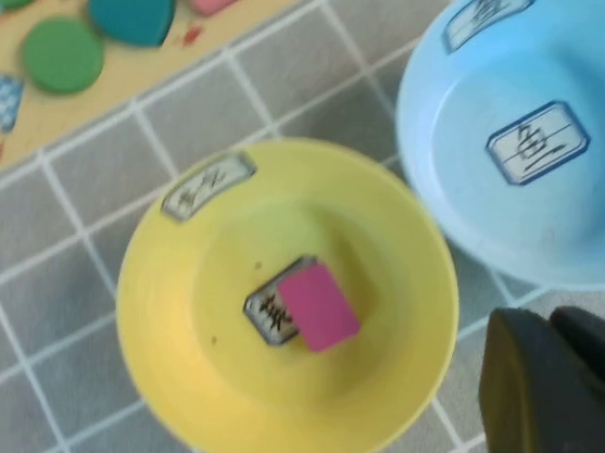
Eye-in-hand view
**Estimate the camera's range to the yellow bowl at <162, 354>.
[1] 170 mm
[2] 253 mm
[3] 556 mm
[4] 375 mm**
[2] 253 mm

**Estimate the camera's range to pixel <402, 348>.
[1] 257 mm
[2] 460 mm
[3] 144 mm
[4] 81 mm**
[1] 257 mm

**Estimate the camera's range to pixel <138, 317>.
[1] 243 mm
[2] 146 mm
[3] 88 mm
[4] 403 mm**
[1] 243 mm

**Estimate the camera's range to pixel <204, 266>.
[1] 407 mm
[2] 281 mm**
[2] 281 mm

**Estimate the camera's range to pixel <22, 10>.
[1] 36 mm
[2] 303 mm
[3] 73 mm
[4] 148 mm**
[2] 303 mm

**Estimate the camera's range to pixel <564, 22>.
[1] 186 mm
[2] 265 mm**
[2] 265 mm

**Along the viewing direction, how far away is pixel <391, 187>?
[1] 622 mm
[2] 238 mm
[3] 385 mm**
[2] 238 mm

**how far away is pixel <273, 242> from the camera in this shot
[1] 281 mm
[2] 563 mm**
[1] 281 mm

